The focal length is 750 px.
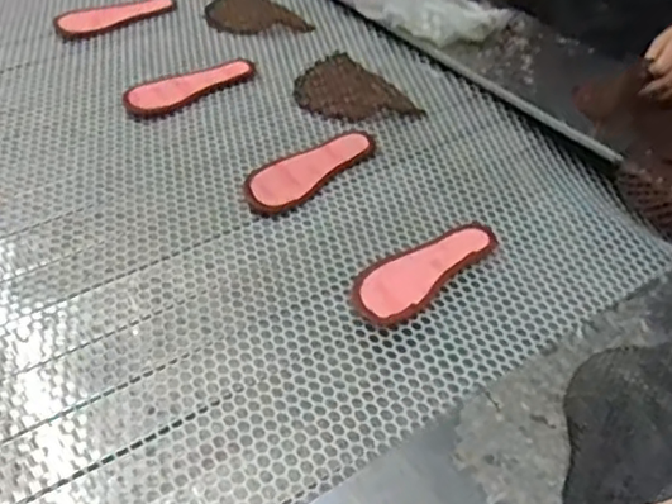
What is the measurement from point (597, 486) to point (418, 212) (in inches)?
17.57

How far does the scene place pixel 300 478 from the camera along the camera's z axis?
26.32 inches

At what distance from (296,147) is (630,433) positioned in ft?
1.930

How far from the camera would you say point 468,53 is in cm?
128.7

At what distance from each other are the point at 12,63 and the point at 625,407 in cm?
100.8

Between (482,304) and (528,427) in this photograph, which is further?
(482,304)

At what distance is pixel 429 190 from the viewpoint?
3.429 feet

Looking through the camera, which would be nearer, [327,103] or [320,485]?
[320,485]

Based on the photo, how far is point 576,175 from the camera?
3.612 feet

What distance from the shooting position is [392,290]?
85.7 centimetres

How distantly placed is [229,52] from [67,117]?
1.018ft

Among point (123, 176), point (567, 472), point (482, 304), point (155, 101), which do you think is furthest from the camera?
point (155, 101)

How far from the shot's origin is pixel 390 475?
644 millimetres

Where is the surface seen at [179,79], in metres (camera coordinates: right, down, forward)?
(-0.244, -0.268, 1.161)

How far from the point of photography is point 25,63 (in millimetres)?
1172

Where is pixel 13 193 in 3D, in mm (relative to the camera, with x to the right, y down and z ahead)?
(-407, -74, 928)

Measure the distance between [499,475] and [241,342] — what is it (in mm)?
290

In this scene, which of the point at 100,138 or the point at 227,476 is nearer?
the point at 227,476

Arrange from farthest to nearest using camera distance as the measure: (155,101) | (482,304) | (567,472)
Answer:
(155,101)
(482,304)
(567,472)

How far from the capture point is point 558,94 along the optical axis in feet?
3.935

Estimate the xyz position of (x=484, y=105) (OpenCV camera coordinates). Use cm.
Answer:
(23.5, -23.2, 121.3)

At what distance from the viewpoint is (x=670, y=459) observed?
68.2cm

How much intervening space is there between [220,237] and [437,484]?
1.345 ft
